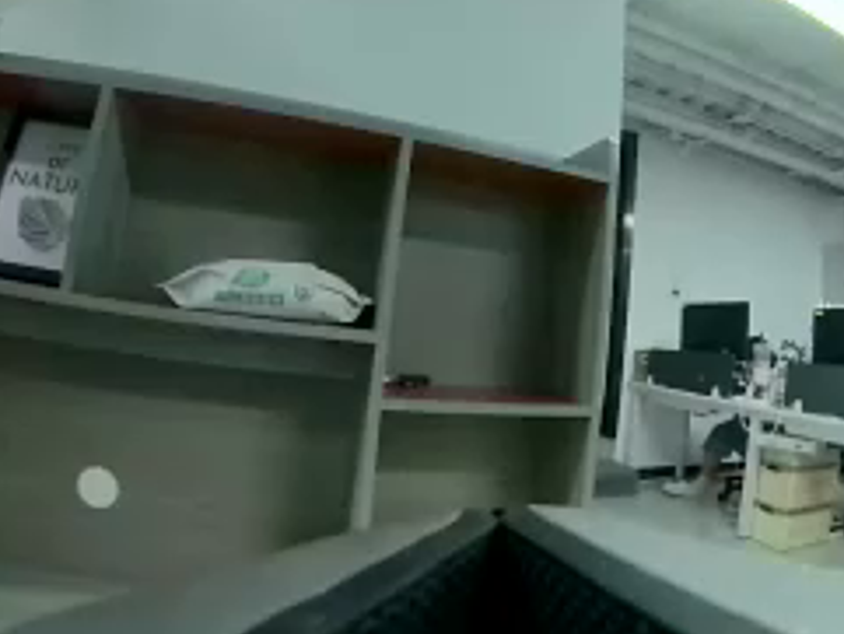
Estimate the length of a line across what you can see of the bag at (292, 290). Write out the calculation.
Real size ≈ 20.2 cm
Edges: (170, 278), (369, 299)
Size in the image = √((369 − 170)² + (299 − 278)²) = 200 px
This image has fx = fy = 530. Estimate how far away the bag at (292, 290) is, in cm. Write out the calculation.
Depth = focal length × real size / size in the image = 530 × 20.2 / 200 = 53.5 cm
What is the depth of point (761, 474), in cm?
254.2
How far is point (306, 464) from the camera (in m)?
0.592
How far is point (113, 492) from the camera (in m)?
0.509
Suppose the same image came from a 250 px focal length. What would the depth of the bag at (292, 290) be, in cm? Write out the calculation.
Depth = focal length × real size / size in the image = 250 × 20.2 / 200 = 25.2 cm
